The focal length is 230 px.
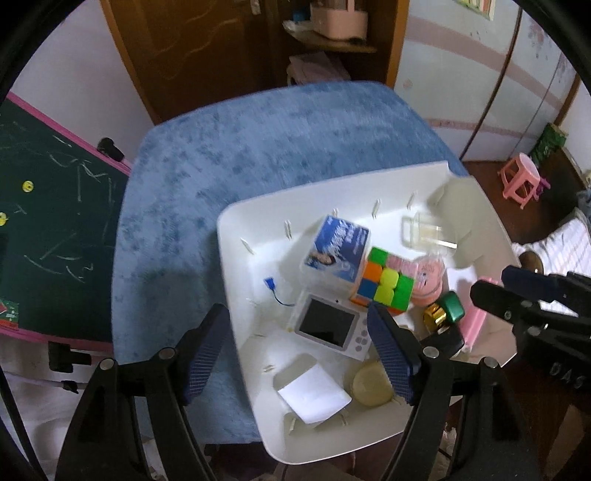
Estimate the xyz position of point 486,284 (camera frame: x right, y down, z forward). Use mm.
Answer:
(125, 24, 108)

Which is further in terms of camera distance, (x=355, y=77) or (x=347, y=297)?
(x=355, y=77)

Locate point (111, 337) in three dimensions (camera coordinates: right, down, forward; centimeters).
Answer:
(-38.1, 18.6, 32.4)

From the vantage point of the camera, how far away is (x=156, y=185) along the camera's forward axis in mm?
339

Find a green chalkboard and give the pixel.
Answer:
[55,222]

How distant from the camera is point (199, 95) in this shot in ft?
3.46

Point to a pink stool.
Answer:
[521,181]

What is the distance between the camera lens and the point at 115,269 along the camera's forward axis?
276mm

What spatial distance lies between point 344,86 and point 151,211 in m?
0.50

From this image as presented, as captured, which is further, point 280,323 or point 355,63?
point 355,63

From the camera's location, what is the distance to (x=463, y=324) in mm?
192

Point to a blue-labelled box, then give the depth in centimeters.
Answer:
[334,248], 22.1 centimeters

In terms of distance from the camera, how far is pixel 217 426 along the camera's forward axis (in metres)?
0.19

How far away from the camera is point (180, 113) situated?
112.1cm

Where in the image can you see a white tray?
(236, 259)

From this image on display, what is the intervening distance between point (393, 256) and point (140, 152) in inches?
20.89

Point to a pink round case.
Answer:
(429, 278)

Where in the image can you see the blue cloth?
[277,148]

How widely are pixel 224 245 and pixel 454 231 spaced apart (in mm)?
295

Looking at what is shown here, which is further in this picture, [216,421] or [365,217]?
[365,217]

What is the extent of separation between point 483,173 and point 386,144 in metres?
1.46

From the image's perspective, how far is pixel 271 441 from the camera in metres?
0.13

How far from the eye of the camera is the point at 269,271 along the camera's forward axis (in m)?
0.26
